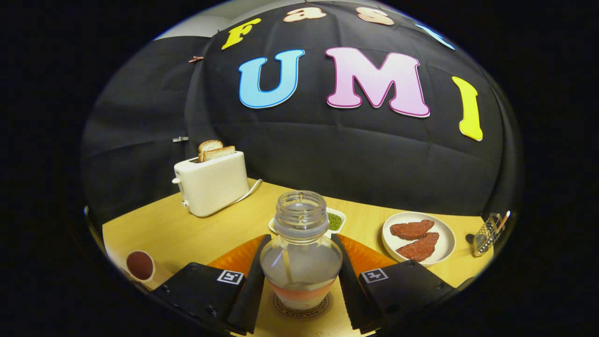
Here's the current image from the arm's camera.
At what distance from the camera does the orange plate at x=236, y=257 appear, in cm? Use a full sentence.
The orange plate at x=236, y=257 is at a depth of 9.2 cm.
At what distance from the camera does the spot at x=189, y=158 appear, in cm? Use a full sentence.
The spot at x=189, y=158 is at a depth of 84.6 cm.
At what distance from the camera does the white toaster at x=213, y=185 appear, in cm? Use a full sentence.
The white toaster at x=213, y=185 is at a depth of 35.5 cm.
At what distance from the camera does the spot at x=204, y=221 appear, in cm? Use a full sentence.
The spot at x=204, y=221 is at a depth of 33.2 cm.
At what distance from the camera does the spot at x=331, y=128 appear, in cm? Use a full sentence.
The spot at x=331, y=128 is at a depth of 46.9 cm.
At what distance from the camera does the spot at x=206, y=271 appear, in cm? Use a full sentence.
The spot at x=206, y=271 is at a depth of 6.0 cm.
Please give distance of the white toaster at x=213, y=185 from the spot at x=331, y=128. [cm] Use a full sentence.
The actual distance between the white toaster at x=213, y=185 and the spot at x=331, y=128 is close to 40.1 cm.
